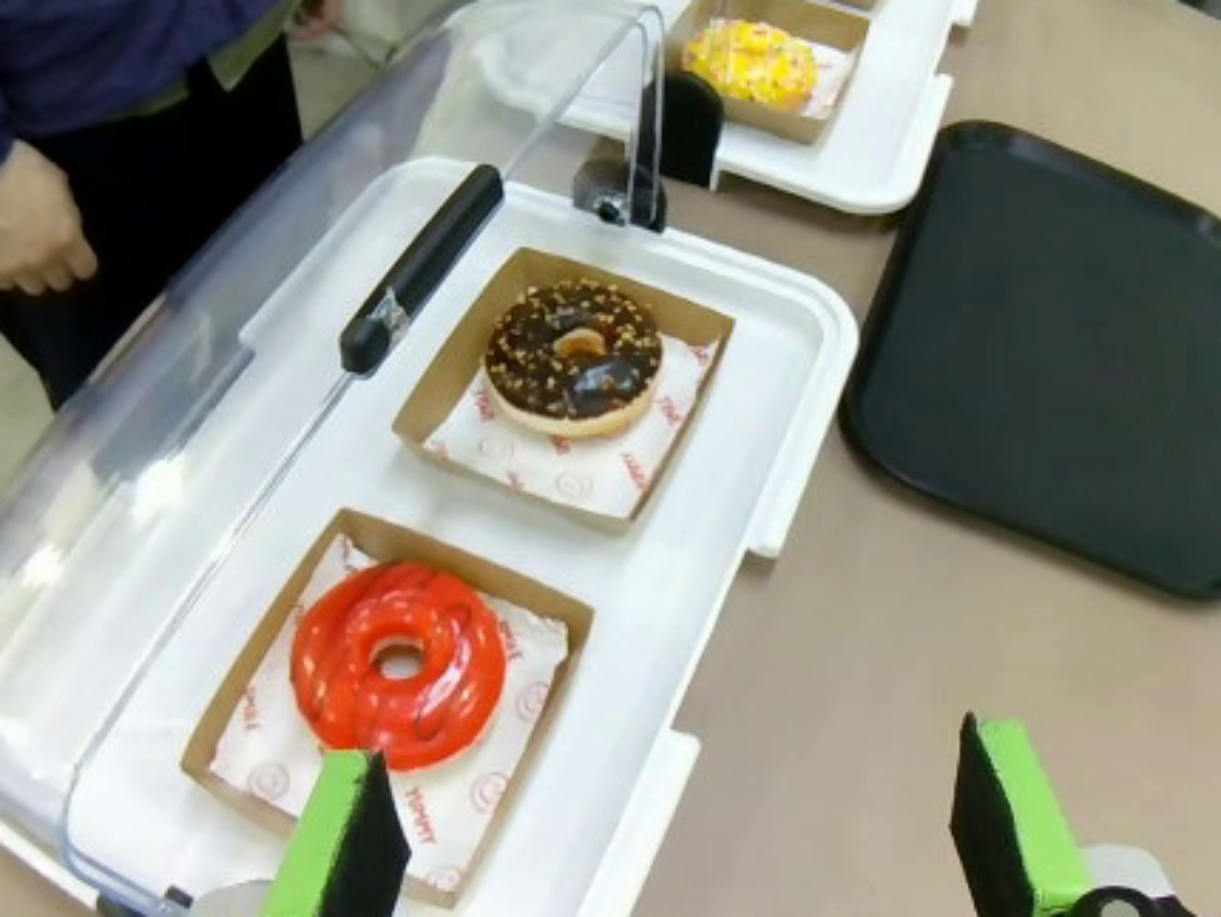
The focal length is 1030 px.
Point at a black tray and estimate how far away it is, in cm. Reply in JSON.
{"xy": [1060, 370], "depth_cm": 57.7}
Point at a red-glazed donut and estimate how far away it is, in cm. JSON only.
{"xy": [421, 716], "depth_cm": 42.0}
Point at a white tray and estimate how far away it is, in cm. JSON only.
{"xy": [864, 166], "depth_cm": 66.7}
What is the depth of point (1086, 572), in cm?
50.1
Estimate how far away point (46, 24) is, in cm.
55.7
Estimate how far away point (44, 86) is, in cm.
59.7
